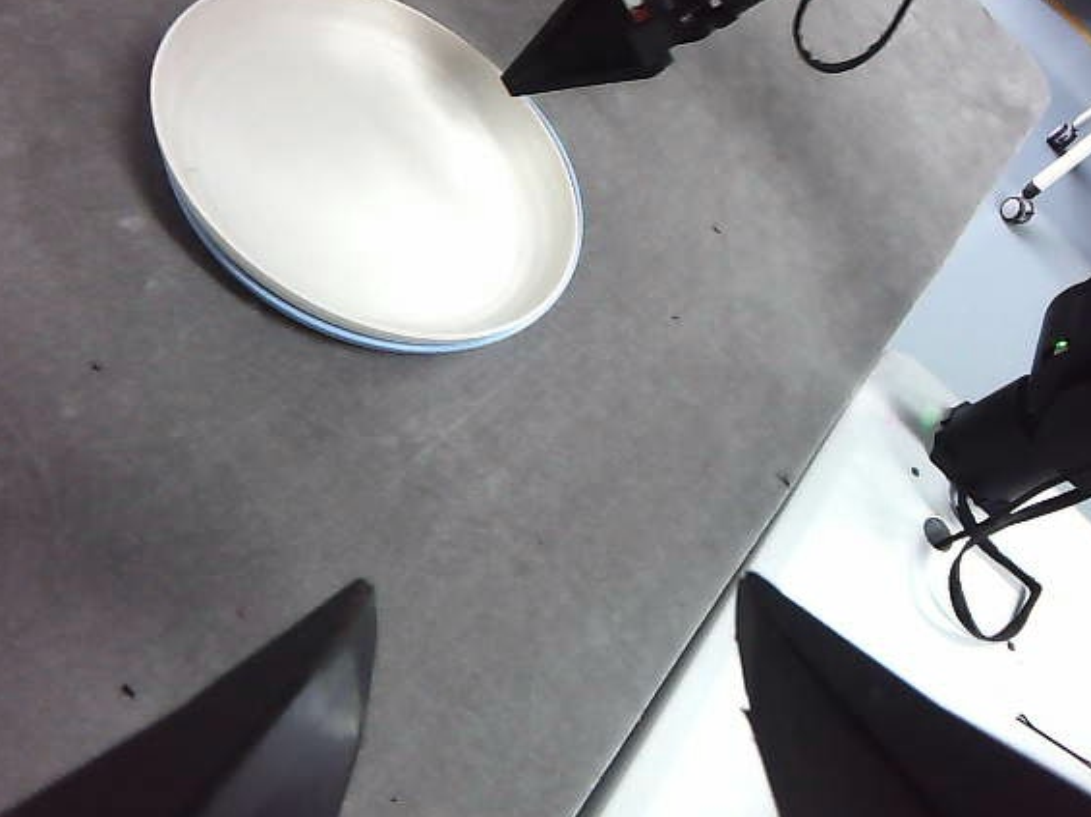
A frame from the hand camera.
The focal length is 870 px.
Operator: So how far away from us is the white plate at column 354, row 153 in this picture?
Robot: 43.6 cm
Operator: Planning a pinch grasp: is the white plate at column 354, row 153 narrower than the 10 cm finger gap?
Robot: no
